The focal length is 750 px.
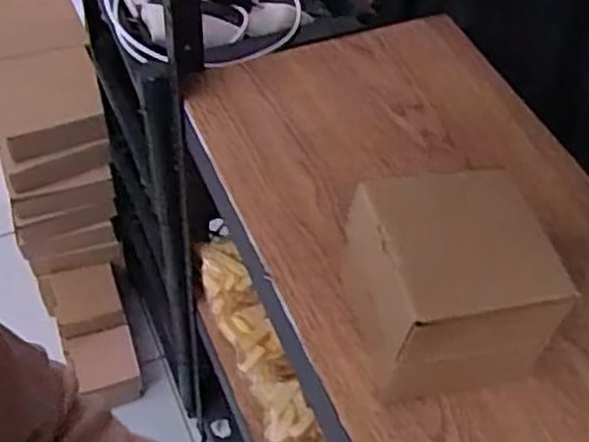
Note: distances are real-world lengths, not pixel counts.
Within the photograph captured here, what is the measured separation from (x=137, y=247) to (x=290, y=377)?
52.6 centimetres

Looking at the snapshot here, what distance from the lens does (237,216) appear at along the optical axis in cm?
60.2

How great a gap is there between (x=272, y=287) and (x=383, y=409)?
12.8 centimetres

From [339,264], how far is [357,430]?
0.133m

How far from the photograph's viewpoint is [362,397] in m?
0.509

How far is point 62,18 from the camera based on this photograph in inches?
46.86

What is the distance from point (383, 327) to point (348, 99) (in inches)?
11.61

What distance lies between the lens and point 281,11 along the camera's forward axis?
0.760m

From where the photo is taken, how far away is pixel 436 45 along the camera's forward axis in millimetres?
740

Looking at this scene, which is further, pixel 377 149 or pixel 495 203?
pixel 377 149

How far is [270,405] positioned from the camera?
84.3cm

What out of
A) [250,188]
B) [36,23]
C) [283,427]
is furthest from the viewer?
[36,23]

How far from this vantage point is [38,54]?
3.755 feet

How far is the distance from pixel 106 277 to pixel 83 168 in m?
0.283

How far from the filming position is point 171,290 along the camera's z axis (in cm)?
102.9

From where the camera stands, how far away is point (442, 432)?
0.501m

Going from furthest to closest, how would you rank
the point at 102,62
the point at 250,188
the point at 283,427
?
the point at 102,62, the point at 283,427, the point at 250,188

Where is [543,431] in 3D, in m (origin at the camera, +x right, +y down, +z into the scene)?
(0.169, 0.143, 0.507)

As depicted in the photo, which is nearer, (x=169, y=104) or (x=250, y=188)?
(x=250, y=188)

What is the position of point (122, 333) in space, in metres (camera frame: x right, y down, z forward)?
(-0.317, 0.209, 1.391)

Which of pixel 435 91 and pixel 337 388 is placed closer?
pixel 337 388

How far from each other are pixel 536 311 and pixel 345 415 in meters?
0.146

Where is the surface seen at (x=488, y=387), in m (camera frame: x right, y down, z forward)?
(0.135, 0.116, 0.521)
